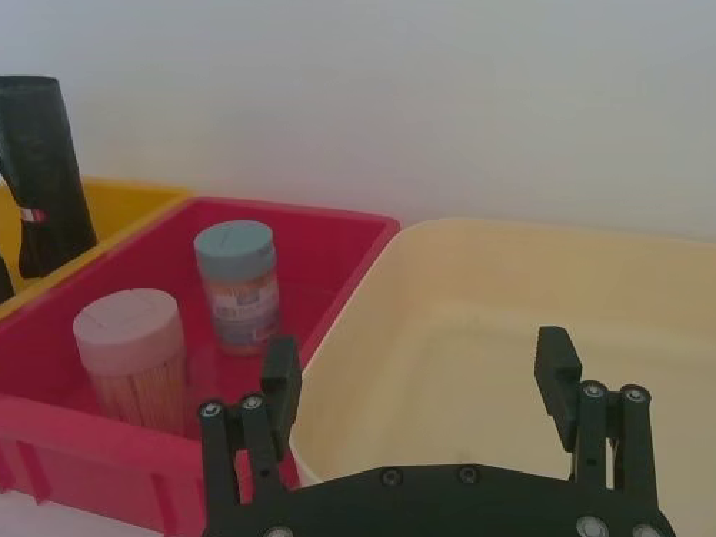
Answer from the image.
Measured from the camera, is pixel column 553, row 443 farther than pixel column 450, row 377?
No
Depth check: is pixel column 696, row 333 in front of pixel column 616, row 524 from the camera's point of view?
No
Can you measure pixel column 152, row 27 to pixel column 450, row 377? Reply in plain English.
The distance separating pixel column 152, row 27 and pixel column 450, row 377 is roughly 35.9 centimeters.
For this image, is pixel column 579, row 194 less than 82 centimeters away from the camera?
Yes
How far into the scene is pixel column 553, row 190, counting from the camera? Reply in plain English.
The distance from the camera to pixel column 553, row 190 is 40.5 centimeters.
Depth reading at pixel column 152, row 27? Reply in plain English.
Measured from the camera, pixel column 152, row 27 is 45.3 centimeters away.
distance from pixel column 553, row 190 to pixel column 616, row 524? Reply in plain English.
In the real scene, pixel column 553, row 190 and pixel column 616, row 524 are separated by 33.5 centimeters, point to point.
